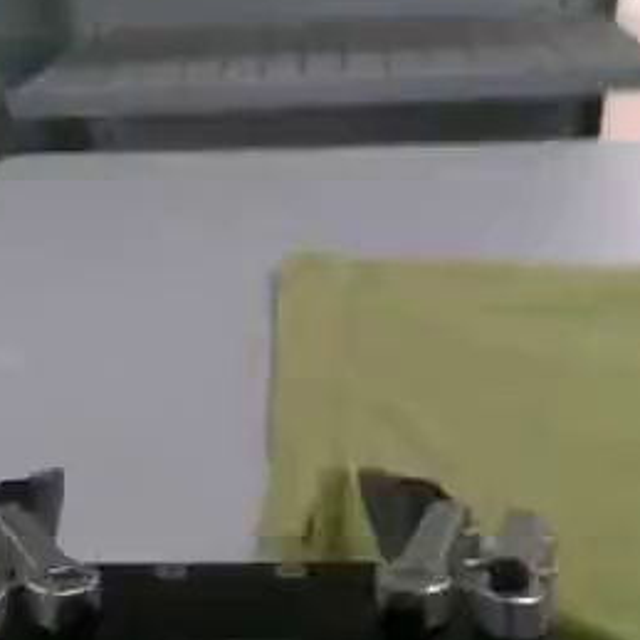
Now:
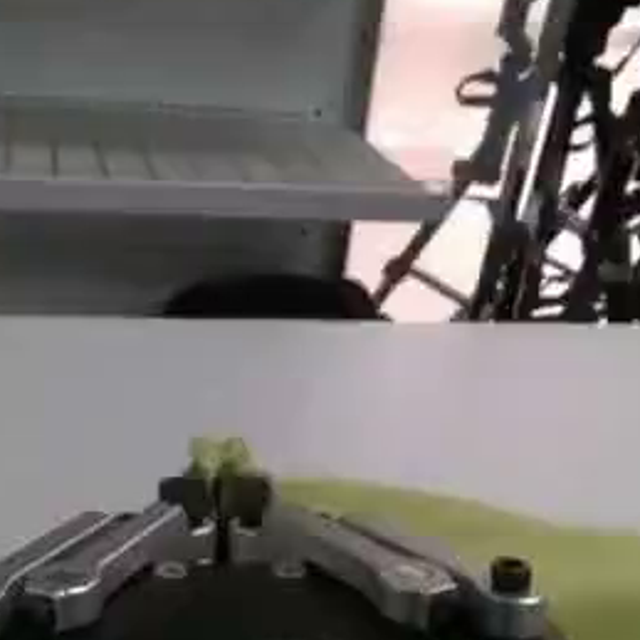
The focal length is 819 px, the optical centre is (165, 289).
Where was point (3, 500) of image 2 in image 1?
[243, 234]
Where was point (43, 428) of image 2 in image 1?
[271, 204]
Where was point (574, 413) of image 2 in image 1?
out of view
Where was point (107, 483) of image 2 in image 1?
[309, 227]
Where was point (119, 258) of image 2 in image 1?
hidden
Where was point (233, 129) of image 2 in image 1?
[474, 25]
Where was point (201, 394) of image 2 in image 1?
[384, 185]
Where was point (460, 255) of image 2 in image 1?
out of view
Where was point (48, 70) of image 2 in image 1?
out of view
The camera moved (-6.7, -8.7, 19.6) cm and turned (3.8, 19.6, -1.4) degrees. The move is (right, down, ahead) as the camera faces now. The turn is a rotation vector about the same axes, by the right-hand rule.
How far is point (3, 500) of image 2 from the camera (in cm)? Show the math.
Same point in image 1: (243, 234)
Lens distortion: small
With the camera's turn undone = (243, 234) rotated by (-3.8, -19.6, 1.4) degrees = (-41, 287)
Parallax in y = 287 - 500 = -213 px
Pixels from centre = 287 - 289 = -2 px
Depth = (focal length × move down - pixels from centre × move ahead) / parallax = (819 × (-8.7) - (-2) × 19.6) / (-213) = (-7125.3 - (-39.2)) / (-213) = -7086.1 / (-213) = 33.3 cm
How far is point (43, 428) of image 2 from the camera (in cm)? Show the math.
Same point in image 1: (271, 204)
Lens distortion: small
With the camera's turn undone = (271, 204) rotated by (-3.8, -19.6, 1.4) degrees = (-11, 257)
Parallax in y = 257 - 428 = -171 px
Pixels from centre = 257 - 289 = -32 px
Depth = (focal length × move down - pixels from centre × move ahead) / parallax = (819 × (-8.7) - (-32) × 19.6) / (-171) = (-7125.3 - (-627.2)) / (-171) = -6498.1 / (-171) = 38.0 cm
